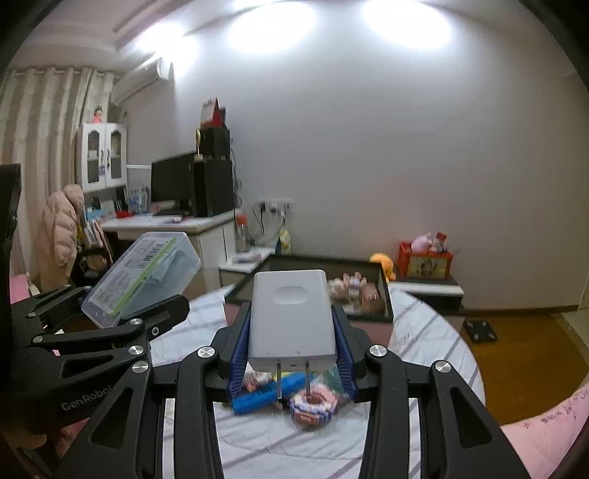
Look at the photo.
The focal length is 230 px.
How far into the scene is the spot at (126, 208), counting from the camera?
1.936 m
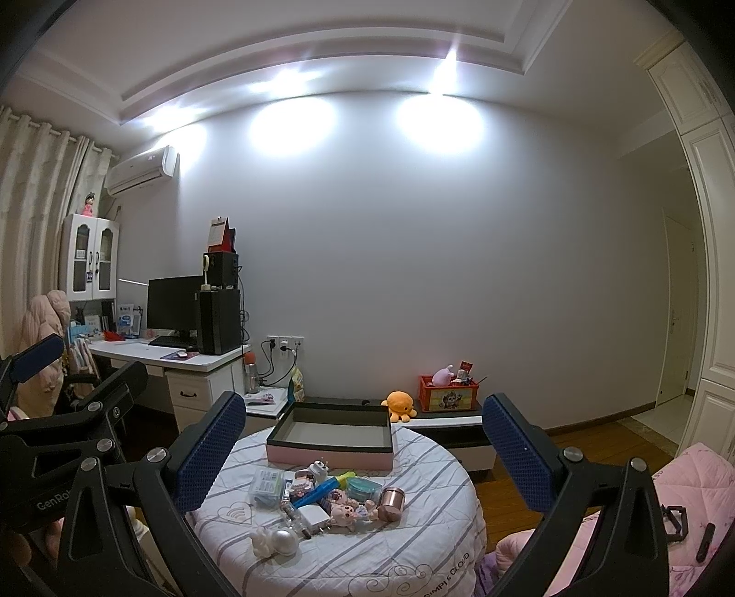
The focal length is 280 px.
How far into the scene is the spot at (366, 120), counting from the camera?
1.614 m
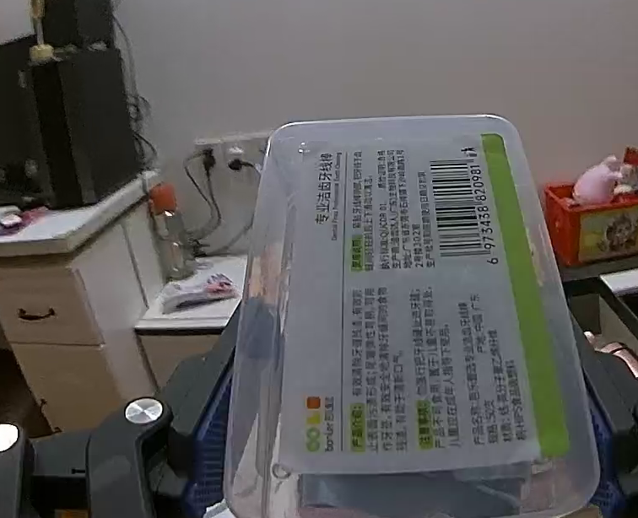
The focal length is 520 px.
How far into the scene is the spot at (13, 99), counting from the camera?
1.254 m
